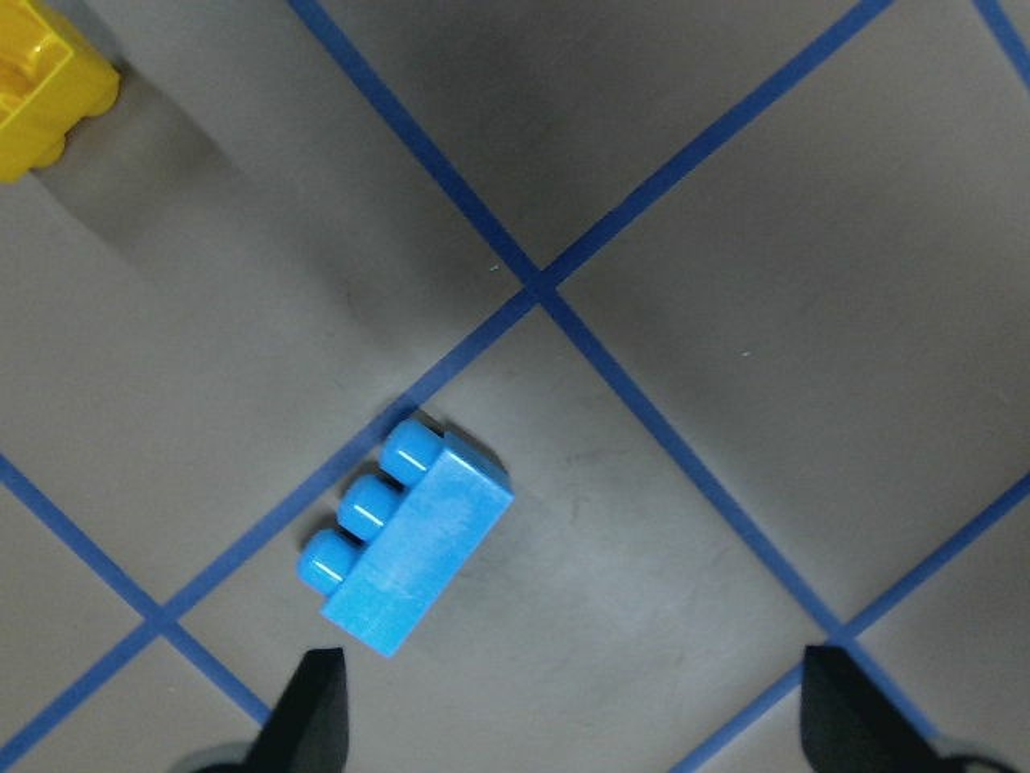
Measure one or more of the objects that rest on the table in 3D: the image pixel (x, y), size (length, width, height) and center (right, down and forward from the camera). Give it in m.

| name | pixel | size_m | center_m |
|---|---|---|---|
| blue toy block | [399, 546] | [0.095, 0.057, 0.035] | [-0.050, 0.062, 0.335] |

